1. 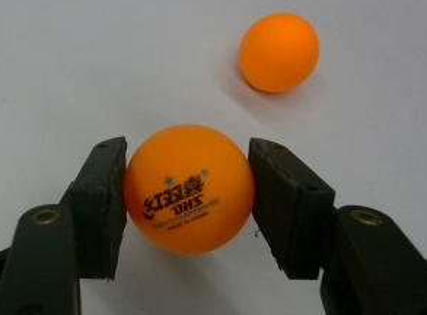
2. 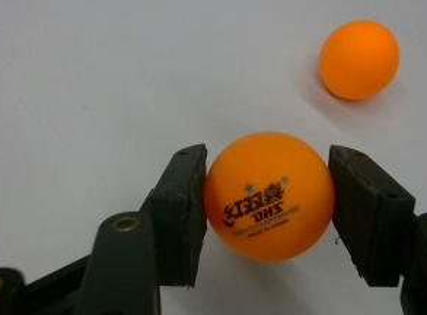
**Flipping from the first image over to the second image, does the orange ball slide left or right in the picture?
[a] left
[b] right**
b

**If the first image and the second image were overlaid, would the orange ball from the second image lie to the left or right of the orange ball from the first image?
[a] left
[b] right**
b

